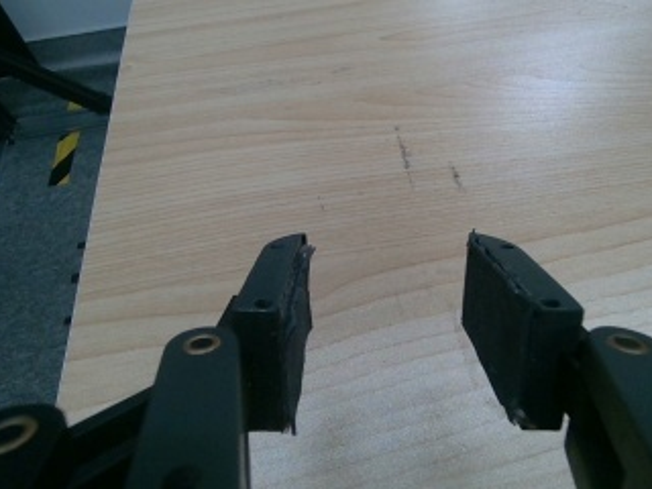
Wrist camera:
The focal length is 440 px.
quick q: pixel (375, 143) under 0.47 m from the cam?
yes
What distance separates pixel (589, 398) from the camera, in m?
0.067
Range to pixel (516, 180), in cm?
19.7
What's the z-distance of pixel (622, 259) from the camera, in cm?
17.1
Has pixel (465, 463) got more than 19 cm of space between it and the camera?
no
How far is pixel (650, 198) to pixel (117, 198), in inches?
9.5
